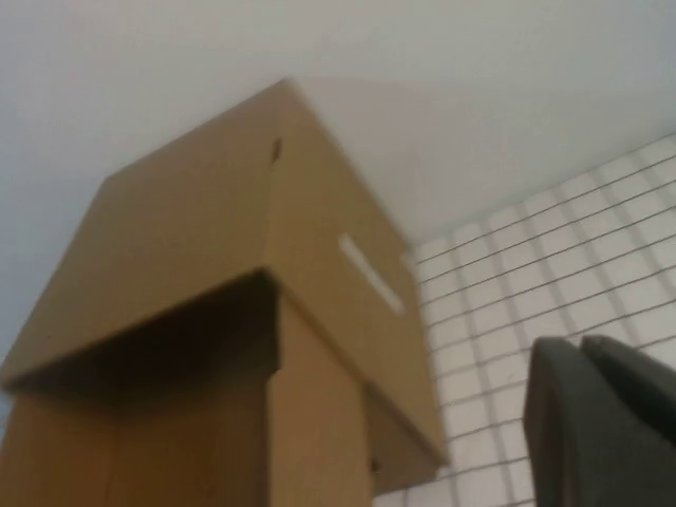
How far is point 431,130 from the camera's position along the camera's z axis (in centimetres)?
70.8

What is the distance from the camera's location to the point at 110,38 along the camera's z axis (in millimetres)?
644

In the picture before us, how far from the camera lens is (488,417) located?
0.58m

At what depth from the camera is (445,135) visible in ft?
2.33

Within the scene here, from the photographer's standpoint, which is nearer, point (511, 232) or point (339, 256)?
point (339, 256)

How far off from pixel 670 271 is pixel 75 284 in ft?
1.76

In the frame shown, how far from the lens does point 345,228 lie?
0.59 metres

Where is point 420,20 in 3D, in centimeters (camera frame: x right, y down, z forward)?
(8.9, -23.4, 62.5)

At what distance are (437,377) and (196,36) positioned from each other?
16.46 inches

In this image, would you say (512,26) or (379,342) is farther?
(512,26)

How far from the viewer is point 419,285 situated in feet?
2.45

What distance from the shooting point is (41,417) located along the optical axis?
0.54 metres

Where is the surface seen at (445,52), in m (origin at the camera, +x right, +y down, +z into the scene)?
(0.117, -0.211, 0.648)

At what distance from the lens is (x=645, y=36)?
64.3 centimetres

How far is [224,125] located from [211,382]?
10.46 inches

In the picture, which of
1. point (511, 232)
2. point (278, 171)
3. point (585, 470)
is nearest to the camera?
point (585, 470)

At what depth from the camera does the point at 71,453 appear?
0.55 meters

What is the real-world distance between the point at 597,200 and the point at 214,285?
0.47m

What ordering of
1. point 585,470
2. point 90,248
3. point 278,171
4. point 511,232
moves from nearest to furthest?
point 585,470, point 278,171, point 90,248, point 511,232

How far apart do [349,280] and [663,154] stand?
1.325 feet

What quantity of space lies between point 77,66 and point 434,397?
493mm

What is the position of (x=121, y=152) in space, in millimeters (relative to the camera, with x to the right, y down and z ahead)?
(-238, -124, 736)
